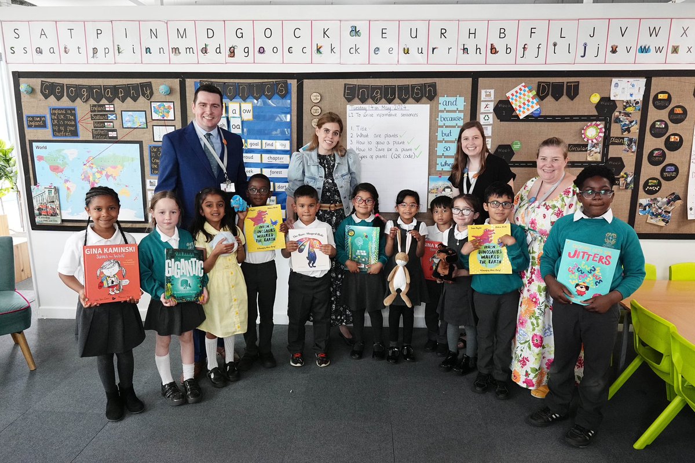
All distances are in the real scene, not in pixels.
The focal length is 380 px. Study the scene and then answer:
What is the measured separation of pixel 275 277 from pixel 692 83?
3.95 metres

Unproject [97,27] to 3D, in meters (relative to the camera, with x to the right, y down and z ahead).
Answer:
(-2.28, -1.86, 3.44)

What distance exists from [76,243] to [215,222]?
77 cm

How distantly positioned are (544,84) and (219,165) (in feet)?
9.39

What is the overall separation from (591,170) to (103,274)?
2.70m

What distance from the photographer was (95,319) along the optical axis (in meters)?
2.16

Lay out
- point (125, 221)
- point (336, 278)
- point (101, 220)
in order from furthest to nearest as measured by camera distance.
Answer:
point (125, 221)
point (336, 278)
point (101, 220)

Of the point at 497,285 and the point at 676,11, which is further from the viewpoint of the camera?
the point at 676,11

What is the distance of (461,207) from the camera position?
103 inches

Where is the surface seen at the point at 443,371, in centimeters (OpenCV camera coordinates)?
(73, 107, 288)

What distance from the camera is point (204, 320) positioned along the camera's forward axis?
249cm

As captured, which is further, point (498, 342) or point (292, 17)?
point (292, 17)

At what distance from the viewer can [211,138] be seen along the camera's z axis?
105 inches

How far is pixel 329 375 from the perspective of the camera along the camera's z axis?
9.20ft

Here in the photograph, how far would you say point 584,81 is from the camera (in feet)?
11.0

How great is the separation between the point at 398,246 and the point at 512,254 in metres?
0.80

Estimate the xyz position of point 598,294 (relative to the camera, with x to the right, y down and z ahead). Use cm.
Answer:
(132, 33, 199)

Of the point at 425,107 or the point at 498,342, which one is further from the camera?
the point at 425,107

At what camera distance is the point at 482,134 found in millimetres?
2812

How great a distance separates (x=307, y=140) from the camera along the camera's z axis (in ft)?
11.8

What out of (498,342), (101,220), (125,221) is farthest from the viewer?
(125,221)

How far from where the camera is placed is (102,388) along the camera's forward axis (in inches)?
105

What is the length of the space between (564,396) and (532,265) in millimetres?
794
